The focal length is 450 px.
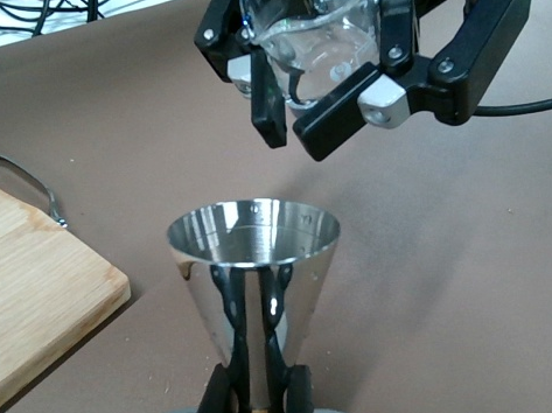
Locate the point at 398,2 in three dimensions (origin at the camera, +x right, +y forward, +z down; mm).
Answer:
(49, 182, -82)

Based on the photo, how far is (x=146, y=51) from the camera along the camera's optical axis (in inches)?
18.27

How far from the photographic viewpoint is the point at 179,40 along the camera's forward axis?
0.492 m

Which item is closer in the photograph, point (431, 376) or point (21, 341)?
point (21, 341)

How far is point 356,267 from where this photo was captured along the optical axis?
0.308 metres

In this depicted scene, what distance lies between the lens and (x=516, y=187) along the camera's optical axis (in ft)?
1.337

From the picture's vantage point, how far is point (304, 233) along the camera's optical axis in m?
0.138

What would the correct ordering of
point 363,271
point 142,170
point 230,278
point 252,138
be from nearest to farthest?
point 230,278, point 363,271, point 142,170, point 252,138

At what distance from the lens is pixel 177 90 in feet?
1.392

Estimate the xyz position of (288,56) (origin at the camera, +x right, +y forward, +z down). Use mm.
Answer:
(5, 187, -61)

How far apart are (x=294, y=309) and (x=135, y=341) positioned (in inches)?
6.24

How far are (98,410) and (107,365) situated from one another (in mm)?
23

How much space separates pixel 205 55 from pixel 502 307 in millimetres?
252

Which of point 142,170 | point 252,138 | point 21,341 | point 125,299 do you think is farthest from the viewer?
point 252,138

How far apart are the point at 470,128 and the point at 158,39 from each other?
34.2 cm

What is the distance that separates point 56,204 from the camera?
29.7 centimetres

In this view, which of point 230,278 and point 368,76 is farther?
point 368,76

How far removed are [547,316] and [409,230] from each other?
0.368 feet

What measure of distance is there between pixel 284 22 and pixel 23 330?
18.8 cm

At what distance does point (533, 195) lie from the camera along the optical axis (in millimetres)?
404

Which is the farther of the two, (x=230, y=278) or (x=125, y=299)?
(x=125, y=299)

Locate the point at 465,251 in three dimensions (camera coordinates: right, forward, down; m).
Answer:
(0.144, 0.338, 0.034)

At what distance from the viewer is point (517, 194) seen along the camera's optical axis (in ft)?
1.314
